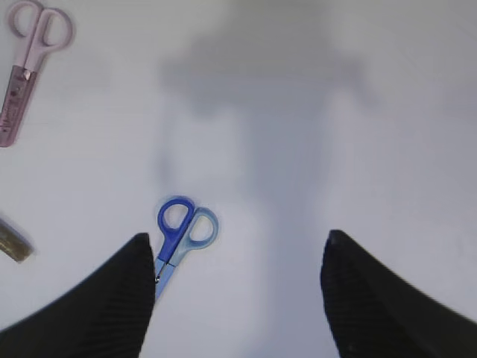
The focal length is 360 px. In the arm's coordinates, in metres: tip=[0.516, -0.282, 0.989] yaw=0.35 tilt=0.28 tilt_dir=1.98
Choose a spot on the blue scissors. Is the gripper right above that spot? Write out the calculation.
Blue scissors: pixel (179, 235)
Spot straight below the gripper: (236, 161)
Gap right in the picture ≈ -0.049 m
Gap up in the picture ≈ -0.063 m
Picture right, in the arm's axes = (cos(yaw), sin(yaw)) = (cos(0.35), sin(0.35)) = (0.939, 0.343)
Picture up, in the arm's axes = (-sin(yaw), cos(yaw)) = (-0.343, 0.939)
Move = gap right × picture right + gap up × picture up = -0.049 × (0.939, 0.343) + (-0.063) × (-0.343, 0.939) = (-0.024, -0.076) m
Target = tip + move = (0.516, -0.282) + (-0.024, -0.076) = (0.492, -0.358) m
Distance to move = √((-0.024)² + (-0.076)²) = 0.080 m
Lined up (within 0.02 m)? 0.080 ≥ 0.02, so no
